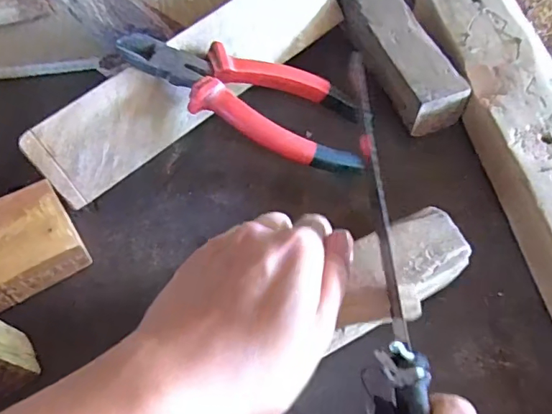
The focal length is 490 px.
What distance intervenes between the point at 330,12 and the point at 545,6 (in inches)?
56.22

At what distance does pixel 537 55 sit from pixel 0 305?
40.4 centimetres

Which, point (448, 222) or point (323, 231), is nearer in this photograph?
point (323, 231)

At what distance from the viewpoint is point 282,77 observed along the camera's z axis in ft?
1.154

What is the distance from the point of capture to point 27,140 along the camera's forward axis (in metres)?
0.296

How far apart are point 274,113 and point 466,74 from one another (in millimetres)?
141

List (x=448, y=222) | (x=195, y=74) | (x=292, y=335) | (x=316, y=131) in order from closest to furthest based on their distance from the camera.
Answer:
(x=292, y=335)
(x=448, y=222)
(x=195, y=74)
(x=316, y=131)

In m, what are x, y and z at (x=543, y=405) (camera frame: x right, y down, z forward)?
(0.151, 0.112, 0.287)

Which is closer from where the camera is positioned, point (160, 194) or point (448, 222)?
point (448, 222)

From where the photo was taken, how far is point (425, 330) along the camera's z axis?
0.307 meters

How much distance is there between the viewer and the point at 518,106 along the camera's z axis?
0.346 m

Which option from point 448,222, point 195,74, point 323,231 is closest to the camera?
point 323,231

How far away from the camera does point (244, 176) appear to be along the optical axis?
356mm

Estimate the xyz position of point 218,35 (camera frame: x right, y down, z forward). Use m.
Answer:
(-0.043, -0.126, 0.356)

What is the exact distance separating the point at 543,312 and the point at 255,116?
8.69 inches

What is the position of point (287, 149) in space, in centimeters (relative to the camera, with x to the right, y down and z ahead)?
(0.8, -3.9, 33.3)

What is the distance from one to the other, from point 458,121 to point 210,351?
271 mm

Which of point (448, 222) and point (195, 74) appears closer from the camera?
point (448, 222)

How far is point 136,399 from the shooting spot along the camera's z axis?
7.35 inches

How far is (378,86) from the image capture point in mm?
393

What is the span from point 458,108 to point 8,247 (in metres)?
0.319

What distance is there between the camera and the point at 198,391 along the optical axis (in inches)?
7.76

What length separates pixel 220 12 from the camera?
35.4 centimetres
